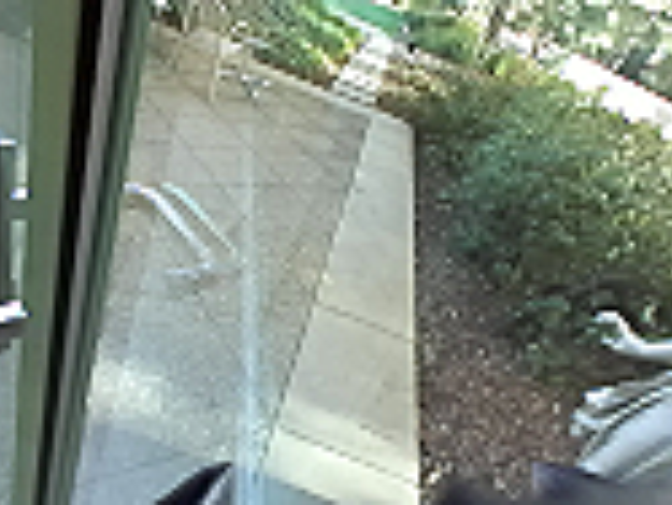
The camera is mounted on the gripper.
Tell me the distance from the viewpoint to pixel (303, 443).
Roughly 1.31 m.
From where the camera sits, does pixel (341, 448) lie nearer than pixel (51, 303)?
No.
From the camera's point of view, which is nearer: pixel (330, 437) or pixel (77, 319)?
Pixel (77, 319).
